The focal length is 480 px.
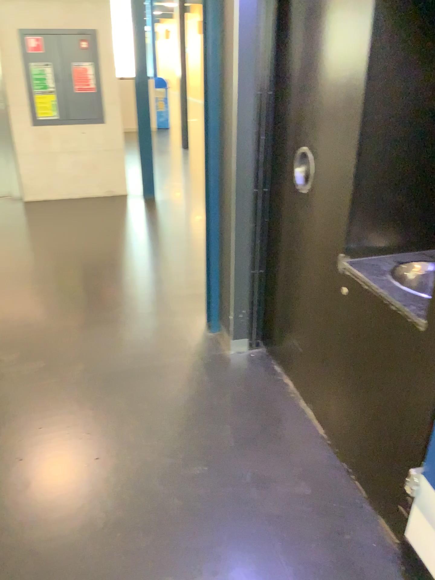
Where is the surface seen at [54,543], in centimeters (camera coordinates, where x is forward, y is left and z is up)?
(169, 57, -91)

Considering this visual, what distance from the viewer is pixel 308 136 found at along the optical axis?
204 cm

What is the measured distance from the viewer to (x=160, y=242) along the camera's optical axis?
4.36 meters

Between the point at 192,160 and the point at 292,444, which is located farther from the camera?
the point at 192,160

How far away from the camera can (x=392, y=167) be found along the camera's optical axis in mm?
1729

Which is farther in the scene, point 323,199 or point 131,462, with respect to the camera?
point 131,462

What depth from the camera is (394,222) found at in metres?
1.83

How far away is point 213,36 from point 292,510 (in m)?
2.01

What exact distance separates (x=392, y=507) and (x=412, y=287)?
81 centimetres

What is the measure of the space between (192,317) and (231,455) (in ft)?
3.99

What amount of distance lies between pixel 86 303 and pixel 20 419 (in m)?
1.17

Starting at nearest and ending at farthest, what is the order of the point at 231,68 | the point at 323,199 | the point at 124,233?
the point at 323,199 → the point at 231,68 → the point at 124,233

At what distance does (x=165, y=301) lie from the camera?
3.36m

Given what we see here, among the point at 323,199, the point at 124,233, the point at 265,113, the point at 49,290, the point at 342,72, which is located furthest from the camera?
the point at 124,233

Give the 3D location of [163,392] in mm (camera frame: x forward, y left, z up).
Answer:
(2467, 273, -553)

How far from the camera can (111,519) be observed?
5.85 feet

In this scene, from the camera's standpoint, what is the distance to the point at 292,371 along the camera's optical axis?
8.05ft

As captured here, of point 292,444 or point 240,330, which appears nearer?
point 292,444

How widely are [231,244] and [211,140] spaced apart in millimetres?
543

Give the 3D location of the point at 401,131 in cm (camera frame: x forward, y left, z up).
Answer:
(168, -64, 53)

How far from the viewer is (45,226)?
4.80 metres

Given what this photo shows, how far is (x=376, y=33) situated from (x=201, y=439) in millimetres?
1712

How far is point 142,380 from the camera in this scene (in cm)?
255
